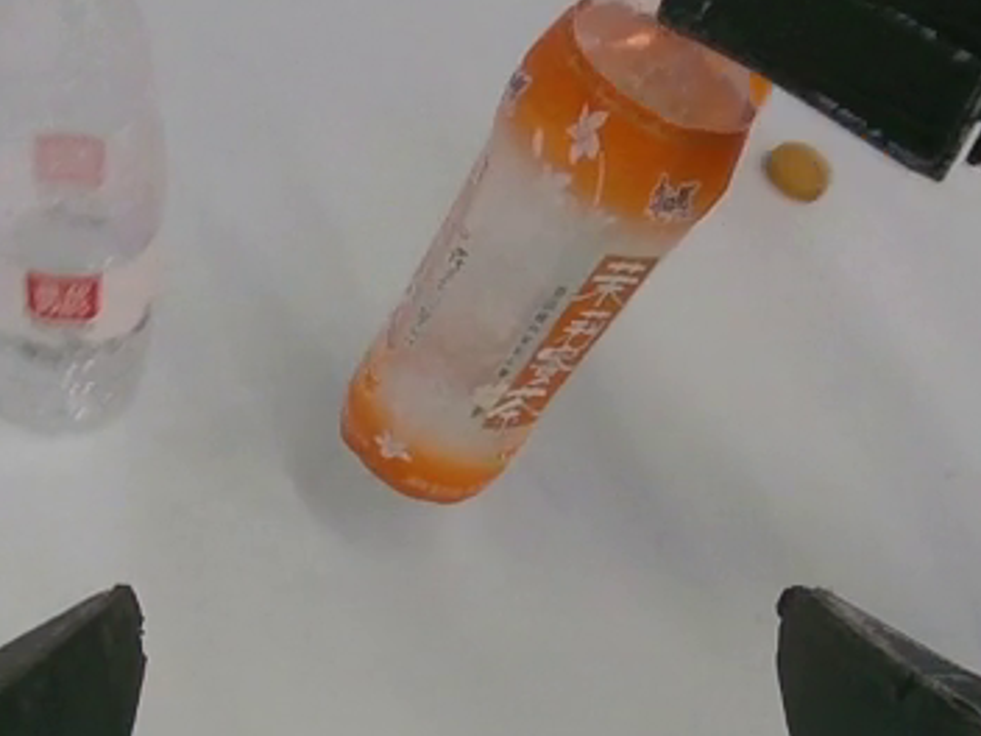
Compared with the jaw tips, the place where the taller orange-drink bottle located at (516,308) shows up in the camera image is higher.
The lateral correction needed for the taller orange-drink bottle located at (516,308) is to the right.
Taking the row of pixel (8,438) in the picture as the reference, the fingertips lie below it.
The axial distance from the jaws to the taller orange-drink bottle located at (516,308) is 16.6 cm.
